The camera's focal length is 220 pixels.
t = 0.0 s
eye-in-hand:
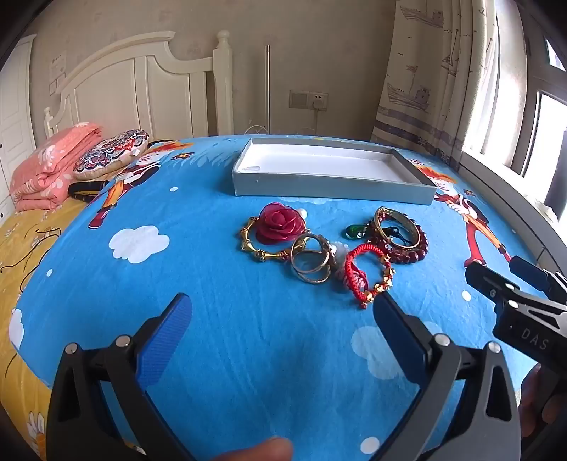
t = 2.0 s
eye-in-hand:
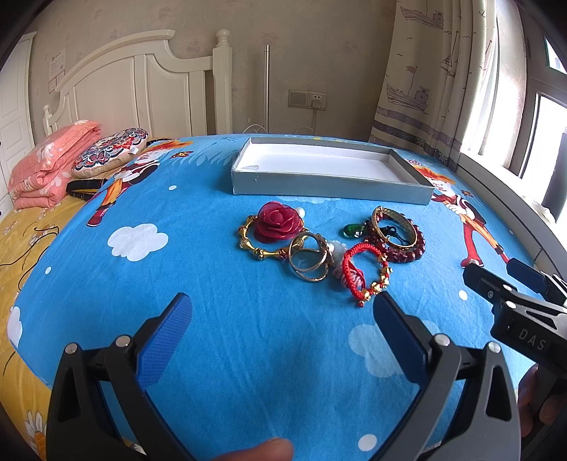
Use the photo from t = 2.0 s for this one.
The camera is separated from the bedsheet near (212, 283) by 173mm.
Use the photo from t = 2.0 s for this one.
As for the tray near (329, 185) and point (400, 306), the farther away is the tray near (329, 185).
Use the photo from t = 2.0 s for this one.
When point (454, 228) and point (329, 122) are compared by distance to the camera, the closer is point (454, 228).
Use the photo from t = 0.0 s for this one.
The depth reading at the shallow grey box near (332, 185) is 266mm.
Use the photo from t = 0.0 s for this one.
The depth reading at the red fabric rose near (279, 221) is 207mm.
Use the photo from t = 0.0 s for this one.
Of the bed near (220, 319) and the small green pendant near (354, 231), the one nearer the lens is the bed.
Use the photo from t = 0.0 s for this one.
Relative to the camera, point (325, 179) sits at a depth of 261mm.
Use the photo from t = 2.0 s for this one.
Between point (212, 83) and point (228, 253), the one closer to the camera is point (228, 253).
